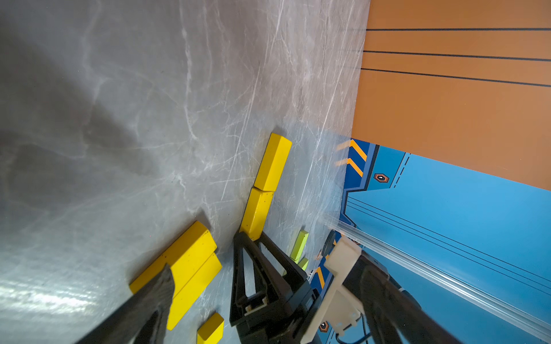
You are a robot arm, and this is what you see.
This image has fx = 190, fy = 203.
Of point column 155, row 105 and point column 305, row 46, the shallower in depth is point column 155, row 105.
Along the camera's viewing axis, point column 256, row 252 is 0.20 m out.
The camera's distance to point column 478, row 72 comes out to 0.33 m.
